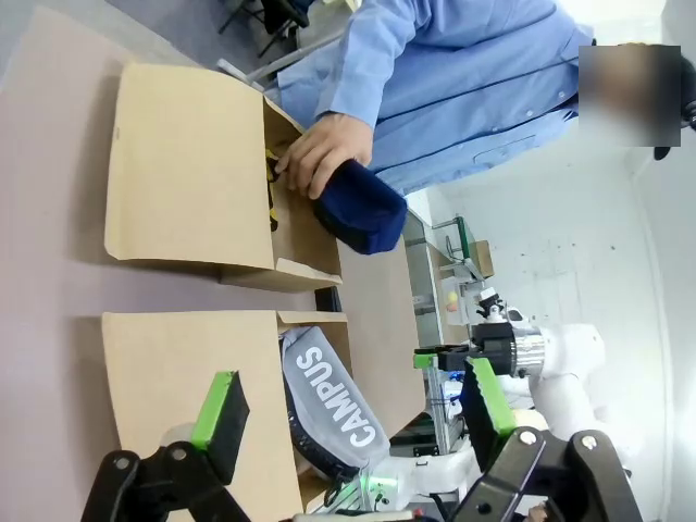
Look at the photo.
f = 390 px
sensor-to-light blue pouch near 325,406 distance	50.1 cm
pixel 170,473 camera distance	8.5 cm
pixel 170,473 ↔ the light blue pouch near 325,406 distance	43.6 cm
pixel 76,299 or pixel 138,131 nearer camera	pixel 76,299
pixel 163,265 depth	39.8 cm
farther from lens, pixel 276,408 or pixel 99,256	pixel 276,408
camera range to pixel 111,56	35.5 cm
